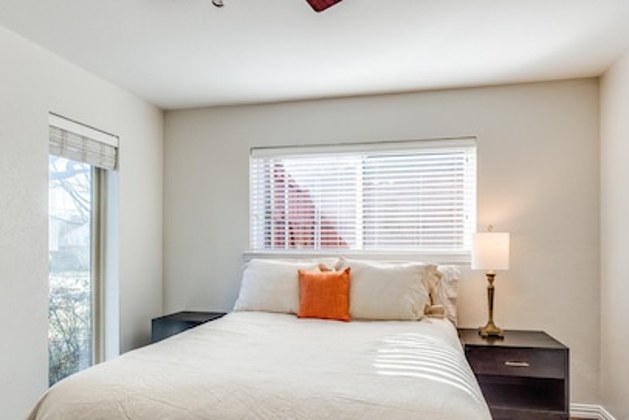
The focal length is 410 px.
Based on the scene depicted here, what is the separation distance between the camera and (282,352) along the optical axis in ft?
6.03

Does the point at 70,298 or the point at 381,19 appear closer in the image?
the point at 381,19

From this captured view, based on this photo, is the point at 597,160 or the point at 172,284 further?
the point at 172,284

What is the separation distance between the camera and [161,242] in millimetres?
3808

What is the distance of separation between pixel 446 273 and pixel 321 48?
5.71ft

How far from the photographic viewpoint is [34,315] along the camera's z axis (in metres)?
2.57

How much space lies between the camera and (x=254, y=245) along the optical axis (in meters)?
3.64

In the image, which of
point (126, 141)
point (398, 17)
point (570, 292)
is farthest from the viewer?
point (126, 141)

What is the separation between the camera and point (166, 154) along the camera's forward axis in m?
3.89

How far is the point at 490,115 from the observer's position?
3.17m

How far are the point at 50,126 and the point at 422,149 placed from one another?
259 centimetres

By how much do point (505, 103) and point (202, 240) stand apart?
274 cm

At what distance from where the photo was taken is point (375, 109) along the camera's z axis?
134 inches

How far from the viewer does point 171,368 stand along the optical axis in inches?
63.5

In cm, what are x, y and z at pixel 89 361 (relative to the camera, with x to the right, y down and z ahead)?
(-173, 118, 319)

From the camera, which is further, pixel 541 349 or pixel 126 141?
pixel 126 141

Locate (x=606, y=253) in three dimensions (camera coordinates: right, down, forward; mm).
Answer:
(2046, 309, 2776)

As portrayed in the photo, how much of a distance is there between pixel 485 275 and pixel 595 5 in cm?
179

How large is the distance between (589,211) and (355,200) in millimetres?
1733

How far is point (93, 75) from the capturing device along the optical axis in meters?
3.13

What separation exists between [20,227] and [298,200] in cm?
191

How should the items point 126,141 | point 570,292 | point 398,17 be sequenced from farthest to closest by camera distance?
point 126,141
point 570,292
point 398,17

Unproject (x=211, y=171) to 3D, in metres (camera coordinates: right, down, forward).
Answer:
(-0.90, -0.32, 3.75)
